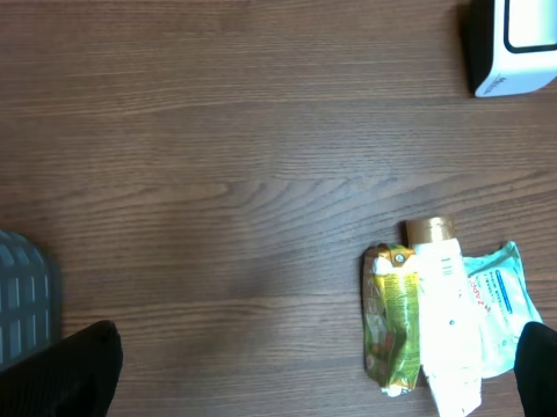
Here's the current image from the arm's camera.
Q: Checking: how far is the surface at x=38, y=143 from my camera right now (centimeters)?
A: 41.6 centimeters
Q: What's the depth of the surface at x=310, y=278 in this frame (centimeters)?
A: 40.4 centimeters
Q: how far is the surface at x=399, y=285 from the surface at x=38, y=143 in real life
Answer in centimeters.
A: 39.8 centimeters
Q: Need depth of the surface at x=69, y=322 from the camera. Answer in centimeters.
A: 39.9 centimeters
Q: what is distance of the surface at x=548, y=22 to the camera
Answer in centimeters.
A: 35.8 centimeters
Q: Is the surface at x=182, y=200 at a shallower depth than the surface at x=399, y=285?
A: No
